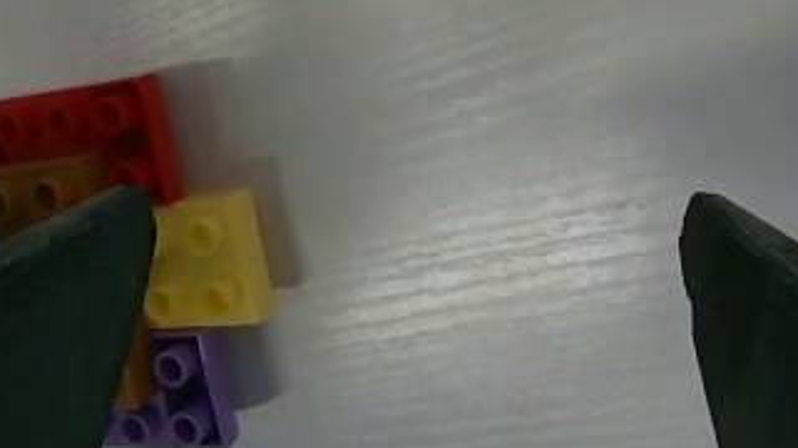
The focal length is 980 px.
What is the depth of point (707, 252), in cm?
13.3
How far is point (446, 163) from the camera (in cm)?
22.6
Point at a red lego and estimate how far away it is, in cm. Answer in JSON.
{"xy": [115, 120], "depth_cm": 23.8}
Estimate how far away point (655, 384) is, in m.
0.22
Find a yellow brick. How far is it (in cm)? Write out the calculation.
Location: (210, 270)
Opposite edges: (194, 199), (212, 324)
Size in pixels = √((212 − 194)² + (324 − 199)²) = 126 px
Actual size ≈ 3.1 cm
Depth = focal length × actual size / size in pixels = 980 × 3.1 / 126 = 24.1 cm
